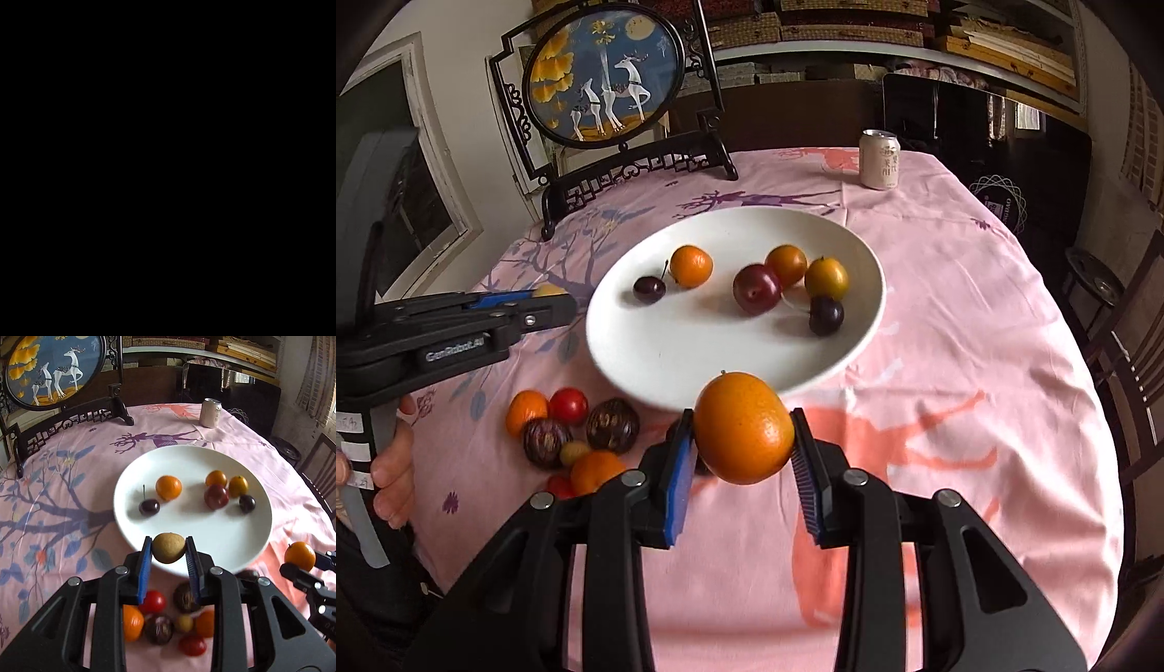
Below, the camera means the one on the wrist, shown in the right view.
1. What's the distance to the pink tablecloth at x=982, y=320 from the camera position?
The depth is 22.0 cm.
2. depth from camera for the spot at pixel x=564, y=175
The spot at pixel x=564, y=175 sits about 49.4 cm away.
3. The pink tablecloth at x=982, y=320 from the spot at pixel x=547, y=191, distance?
They're about 70.5 cm apart.
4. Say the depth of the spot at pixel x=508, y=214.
Depth: 109.9 cm.
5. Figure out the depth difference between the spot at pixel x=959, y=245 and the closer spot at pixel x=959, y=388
by 10.7 cm
